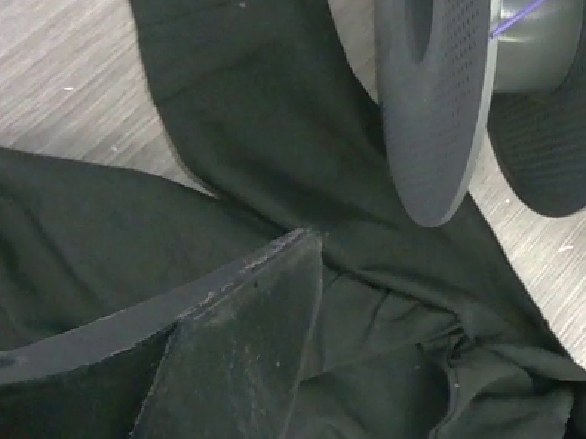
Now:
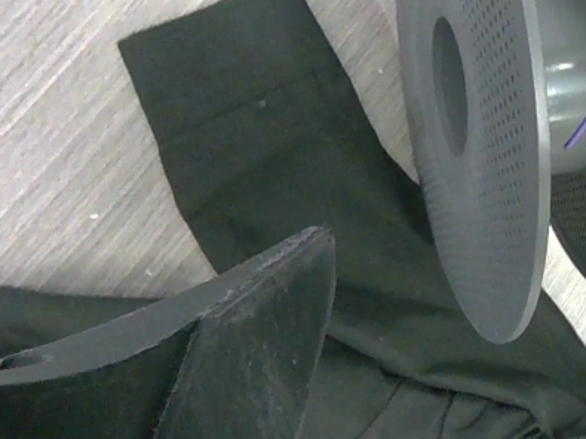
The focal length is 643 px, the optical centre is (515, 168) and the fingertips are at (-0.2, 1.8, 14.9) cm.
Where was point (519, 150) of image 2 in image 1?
[470, 66]
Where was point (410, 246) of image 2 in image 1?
[364, 157]
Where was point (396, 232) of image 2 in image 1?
[354, 142]
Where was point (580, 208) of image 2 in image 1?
[516, 126]
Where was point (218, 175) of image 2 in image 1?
[192, 67]
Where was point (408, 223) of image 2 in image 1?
[366, 137]
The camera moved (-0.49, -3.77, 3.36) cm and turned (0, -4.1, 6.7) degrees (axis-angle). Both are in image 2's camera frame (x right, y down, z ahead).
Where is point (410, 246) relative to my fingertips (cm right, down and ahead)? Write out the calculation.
In image 1: (364, 157)
Lens distortion: small
With the camera's turn undone = (364, 157) rotated by (0, 4.1, -6.7) degrees = (411, 172)
Parallax in y = 172 - 246 = -74 px
Pixels from centre = 172 - 168 = 4 px
Depth = (focal length * move down - pixels from centre * move ahead) / parallax = (643 * (-3.77) - 4 * 3.36) / (-74) = (-2424.11 - 13.44) / (-74) = -2437.55 / (-74) = 32.9 cm
Right of the camera = (x - centre x) * depth / focal length = (410 - 515) * 32.9 / 643 = -5.4 cm
Down from the camera = (y - centre y) * depth / focal length = (246 - 168) * 32.9 / 643 = 4.0 cm
From the fingertips = (right, down, depth) - fingertips = (-5.4, 4.0, 32.9) - (-0.2, 1.8, 14.9) = (-5.2, 2.2, 18.0) cm
Would the fingertips close on that exact spot? no
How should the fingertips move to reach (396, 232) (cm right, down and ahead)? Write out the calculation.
In image 1: (354, 142)
Lens distortion: small
With the camera's turn undone = (354, 142) rotated by (0, 4.1, -6.7) degrees = (400, 158)
Parallax in y = 158 - 232 = -74 px
Pixels from centre = 158 - 168 = -10 px
Depth = (focal length * move down - pixels from centre * move ahead) / parallax = (643 * (-3.77) - (-10) * 3.36) / (-74) = (-2424.11 - (-33.6)) / (-74) = -2390.51 / (-74) = 32.3 cm
Right of the camera = (x - centre x) * depth / focal length = (396 - 515) * 32.3 / 643 = -6.0 cm
Down from the camera = (y - centre y) * depth / focal length = (232 - 168) * 32.3 / 643 = 3.2 cm
From the fingertips = (right, down, depth) - fingertips = (-6.0, 3.2, 32.3) - (-0.2, 1.8, 14.9) = (-5.8, 1.4, 17.4) cm
Would the fingertips close on that exact spot? no
